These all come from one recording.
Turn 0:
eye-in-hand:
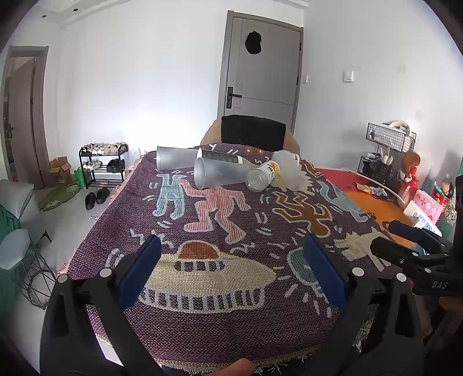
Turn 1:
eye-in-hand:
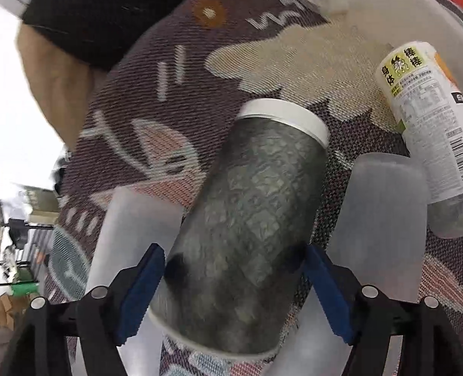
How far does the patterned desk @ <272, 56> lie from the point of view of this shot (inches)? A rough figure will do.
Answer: 8
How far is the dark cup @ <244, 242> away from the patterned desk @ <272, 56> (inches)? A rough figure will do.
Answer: 7
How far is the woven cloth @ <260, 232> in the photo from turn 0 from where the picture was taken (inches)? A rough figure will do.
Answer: 13
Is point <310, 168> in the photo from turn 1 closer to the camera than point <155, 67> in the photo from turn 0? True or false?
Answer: True.
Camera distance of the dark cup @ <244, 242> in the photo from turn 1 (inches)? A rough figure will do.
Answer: 4
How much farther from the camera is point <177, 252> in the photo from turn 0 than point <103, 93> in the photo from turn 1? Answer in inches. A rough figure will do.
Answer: 4
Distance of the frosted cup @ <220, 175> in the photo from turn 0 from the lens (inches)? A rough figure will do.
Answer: 19
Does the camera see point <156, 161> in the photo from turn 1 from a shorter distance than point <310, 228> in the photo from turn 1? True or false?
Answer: False.
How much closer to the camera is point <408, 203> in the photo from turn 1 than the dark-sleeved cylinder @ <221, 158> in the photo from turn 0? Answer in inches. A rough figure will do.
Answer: 17
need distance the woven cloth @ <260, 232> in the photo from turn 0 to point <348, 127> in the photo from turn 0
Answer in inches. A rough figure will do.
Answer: 46
